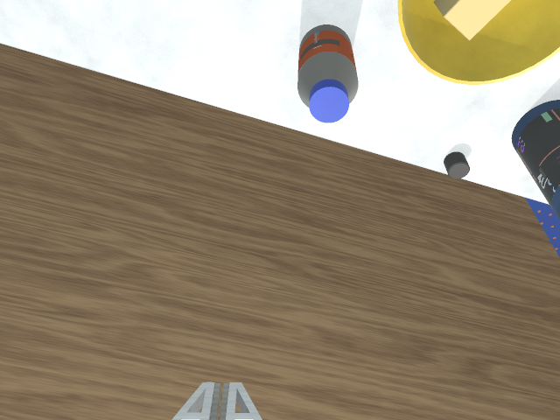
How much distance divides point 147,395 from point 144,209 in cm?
32.4

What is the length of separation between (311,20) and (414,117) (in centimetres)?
14.4

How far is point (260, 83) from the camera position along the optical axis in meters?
0.432

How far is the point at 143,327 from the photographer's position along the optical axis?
60.1 cm

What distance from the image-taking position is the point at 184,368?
22.70 inches

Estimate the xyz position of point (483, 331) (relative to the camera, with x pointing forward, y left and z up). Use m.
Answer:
(0.789, -0.365, -0.217)

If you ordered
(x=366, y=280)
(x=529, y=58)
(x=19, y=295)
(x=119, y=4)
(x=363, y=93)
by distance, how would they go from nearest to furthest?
(x=529, y=58)
(x=119, y=4)
(x=363, y=93)
(x=19, y=295)
(x=366, y=280)

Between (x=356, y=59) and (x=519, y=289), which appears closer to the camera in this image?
(x=356, y=59)

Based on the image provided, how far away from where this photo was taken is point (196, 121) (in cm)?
99.8

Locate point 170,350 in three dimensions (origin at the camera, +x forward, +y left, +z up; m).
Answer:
(0.589, 0.147, -0.188)

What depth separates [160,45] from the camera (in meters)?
0.412

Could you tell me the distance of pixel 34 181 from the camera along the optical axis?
2.394 feet

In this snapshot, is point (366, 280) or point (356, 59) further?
point (366, 280)

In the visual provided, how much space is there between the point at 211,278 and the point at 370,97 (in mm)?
393

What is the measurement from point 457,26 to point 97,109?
0.779m

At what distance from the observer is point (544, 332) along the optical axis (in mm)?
835

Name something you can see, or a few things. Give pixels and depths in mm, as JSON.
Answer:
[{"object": "cylinder", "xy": [456, 165], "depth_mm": 458}, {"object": "bottle", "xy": [326, 73], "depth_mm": 332}]

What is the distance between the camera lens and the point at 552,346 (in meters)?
0.814
